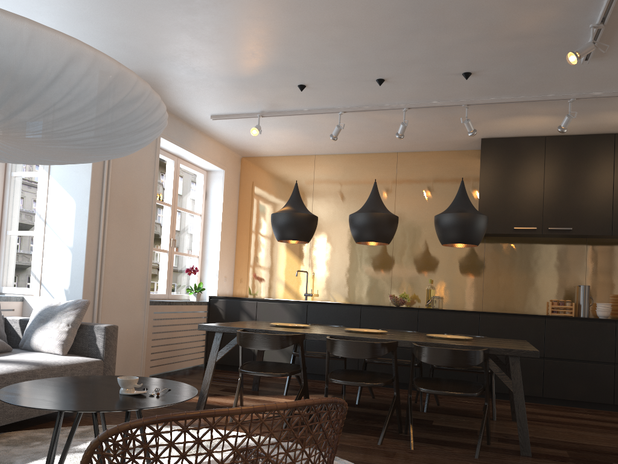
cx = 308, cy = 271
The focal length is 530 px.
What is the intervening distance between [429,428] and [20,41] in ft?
11.9

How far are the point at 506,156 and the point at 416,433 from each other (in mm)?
3360

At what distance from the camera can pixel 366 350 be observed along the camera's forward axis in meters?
3.53

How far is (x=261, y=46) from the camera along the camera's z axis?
3.99 metres

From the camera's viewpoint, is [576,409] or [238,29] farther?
[576,409]

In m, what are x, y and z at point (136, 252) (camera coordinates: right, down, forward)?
(-1.67, -0.19, 5.17)

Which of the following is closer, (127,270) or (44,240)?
(44,240)

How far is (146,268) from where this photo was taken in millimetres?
5336

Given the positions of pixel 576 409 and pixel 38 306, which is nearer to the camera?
pixel 38 306

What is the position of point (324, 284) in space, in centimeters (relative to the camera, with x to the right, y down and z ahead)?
(20, 16, 682)

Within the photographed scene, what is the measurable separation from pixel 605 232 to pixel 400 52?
119 inches

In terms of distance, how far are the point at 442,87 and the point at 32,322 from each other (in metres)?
3.78

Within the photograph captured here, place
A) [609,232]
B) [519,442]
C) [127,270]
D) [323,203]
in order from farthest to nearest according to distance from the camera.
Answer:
[323,203]
[609,232]
[127,270]
[519,442]

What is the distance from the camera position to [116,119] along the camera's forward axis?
1.83 m

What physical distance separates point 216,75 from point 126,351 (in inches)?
105

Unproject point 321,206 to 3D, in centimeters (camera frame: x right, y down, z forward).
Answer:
(16, -85, 689)

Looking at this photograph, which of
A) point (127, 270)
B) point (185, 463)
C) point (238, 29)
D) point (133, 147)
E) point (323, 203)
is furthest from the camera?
point (323, 203)

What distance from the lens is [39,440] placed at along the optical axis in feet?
10.4

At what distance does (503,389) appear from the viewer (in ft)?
17.8

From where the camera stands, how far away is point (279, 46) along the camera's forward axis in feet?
13.0

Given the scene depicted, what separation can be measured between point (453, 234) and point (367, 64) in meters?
1.49

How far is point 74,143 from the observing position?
6.39 feet

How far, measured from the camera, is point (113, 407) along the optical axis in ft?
6.88
